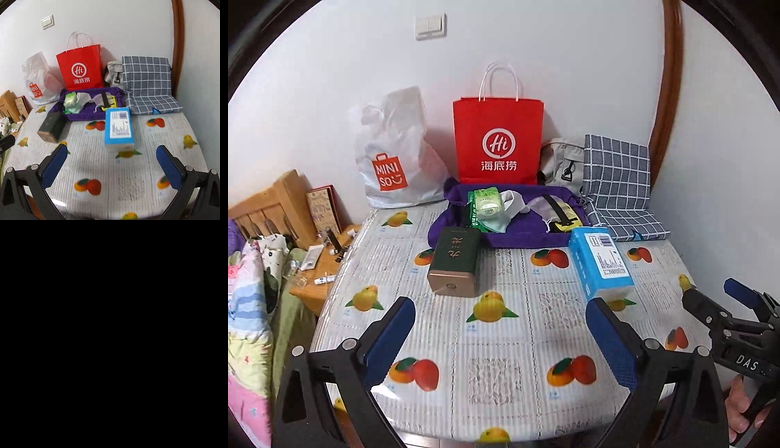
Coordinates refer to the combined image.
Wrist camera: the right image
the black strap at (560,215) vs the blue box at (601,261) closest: The blue box
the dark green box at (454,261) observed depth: 34.8 cm
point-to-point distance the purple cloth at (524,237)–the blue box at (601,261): 16.3 cm
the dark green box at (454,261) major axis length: 13.2 cm
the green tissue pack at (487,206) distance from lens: 45.2 cm
